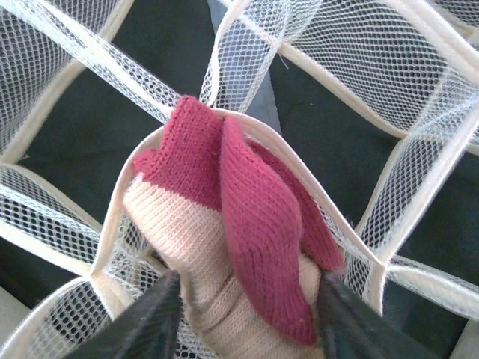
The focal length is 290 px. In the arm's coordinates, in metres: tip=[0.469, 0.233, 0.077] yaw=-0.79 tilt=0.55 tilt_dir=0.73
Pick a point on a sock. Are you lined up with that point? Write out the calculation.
Sock: pixel (262, 212)
Where the gripper would land: (248, 286)
Gap right in the picture ≈ 0.003 m
Gap up in the picture ≈ 0.024 m
Picture right, in the arm's axes = (cos(yaw), sin(yaw)) = (cos(-0.79), sin(-0.79)) = (0.704, -0.710)
Picture up, in the arm's axes = (-sin(yaw), cos(yaw)) = (0.710, 0.704)
Move = gap right × picture right + gap up × picture up = 0.003 × (0.704, -0.710) + 0.024 × (0.710, 0.704) = (0.019, 0.015) m
Target = tip + move = (0.469, 0.233) + (0.019, 0.015) = (0.488, 0.248) m
Length of the move = √(0.019² + 0.015²) = 0.024 m
Lined up (within 0.02 m)? 0.024 ≥ 0.02, so no
